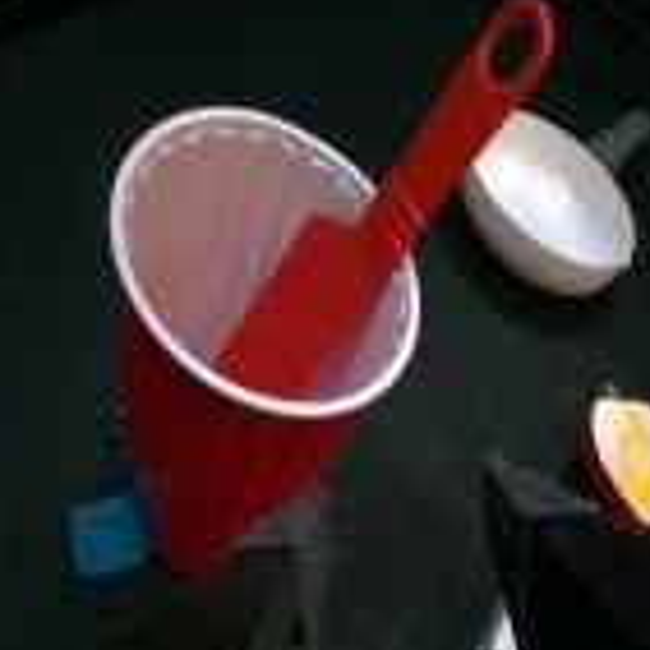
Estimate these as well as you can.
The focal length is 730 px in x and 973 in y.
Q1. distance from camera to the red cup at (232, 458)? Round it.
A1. The red cup at (232, 458) sits about 24 cm away.

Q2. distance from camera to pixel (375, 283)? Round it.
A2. Pixel (375, 283) sits about 27 cm away.

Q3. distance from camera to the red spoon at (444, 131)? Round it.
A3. The red spoon at (444, 131) sits about 26 cm away.

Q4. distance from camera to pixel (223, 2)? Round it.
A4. Pixel (223, 2) sits about 60 cm away.

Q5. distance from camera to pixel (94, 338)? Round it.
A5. Pixel (94, 338) sits about 38 cm away.

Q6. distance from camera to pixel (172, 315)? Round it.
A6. Pixel (172, 315) sits about 31 cm away.

